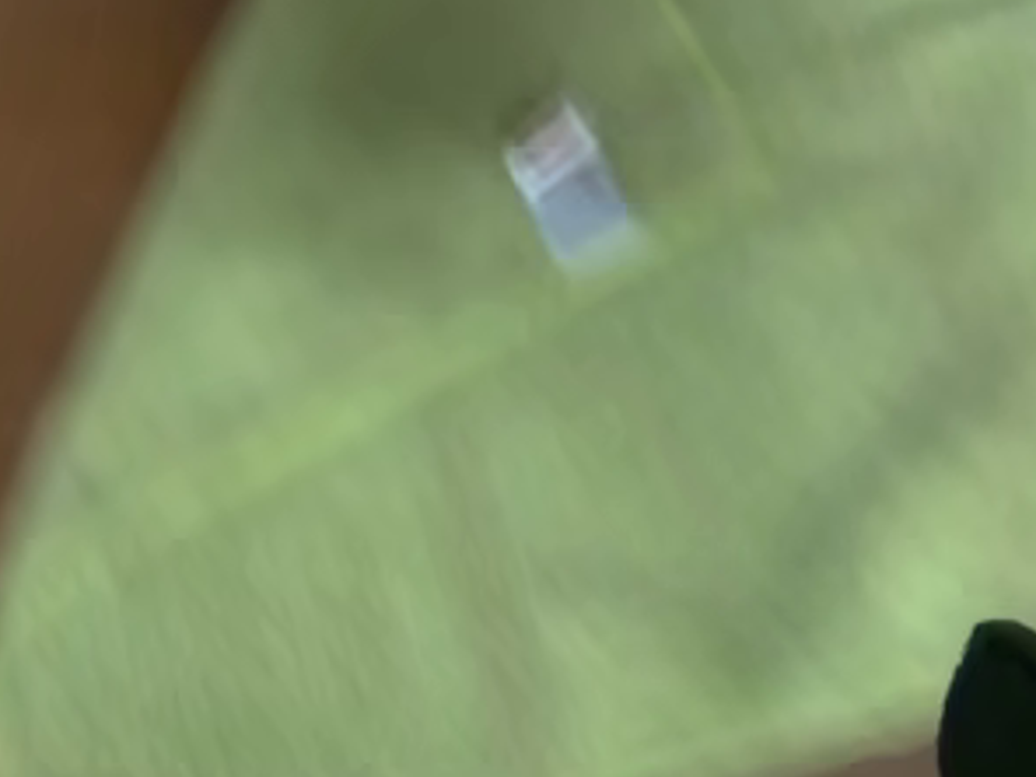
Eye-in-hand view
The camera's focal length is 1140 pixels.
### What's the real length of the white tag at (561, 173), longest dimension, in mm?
About 38mm

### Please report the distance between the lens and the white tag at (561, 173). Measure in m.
About 0.281m

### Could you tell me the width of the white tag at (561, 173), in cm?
About 2.2cm

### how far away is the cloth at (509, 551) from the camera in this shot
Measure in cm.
About 26.5cm

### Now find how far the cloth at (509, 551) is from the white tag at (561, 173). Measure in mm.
About 92mm

